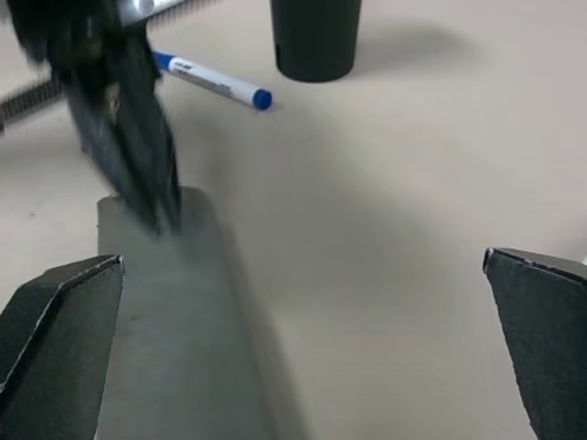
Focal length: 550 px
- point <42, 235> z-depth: 0.28 metres
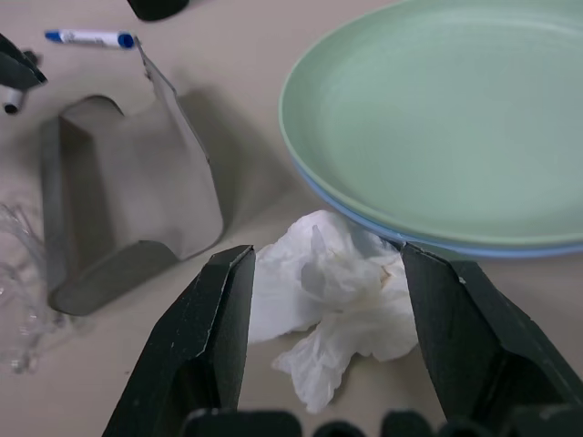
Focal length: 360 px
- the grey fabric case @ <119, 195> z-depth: 0.22 metres
